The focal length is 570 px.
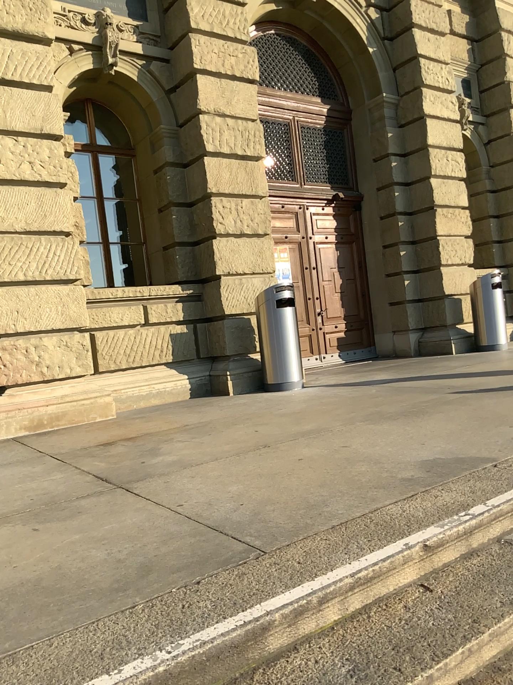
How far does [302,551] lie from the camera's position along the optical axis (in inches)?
75.7

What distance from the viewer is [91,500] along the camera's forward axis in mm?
2777

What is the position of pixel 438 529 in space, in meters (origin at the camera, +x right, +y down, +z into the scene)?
(0.65, 0.69, 2.02)

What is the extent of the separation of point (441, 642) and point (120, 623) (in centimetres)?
90

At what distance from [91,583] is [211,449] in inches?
72.5

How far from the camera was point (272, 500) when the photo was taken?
2516 mm

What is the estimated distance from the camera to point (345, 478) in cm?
272

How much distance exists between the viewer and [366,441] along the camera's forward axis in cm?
348

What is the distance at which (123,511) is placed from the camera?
2.57 metres

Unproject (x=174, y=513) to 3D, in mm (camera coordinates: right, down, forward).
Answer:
(-355, 777, 2471)

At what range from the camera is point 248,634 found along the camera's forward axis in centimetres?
155

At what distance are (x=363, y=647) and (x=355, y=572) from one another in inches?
9.7

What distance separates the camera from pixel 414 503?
89.4 inches

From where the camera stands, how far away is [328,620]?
1.71 metres

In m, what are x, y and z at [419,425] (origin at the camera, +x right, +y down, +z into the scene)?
(1.11, 0.61, 3.83)

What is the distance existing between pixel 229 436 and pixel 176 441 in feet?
1.26

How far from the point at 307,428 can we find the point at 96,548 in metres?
2.22
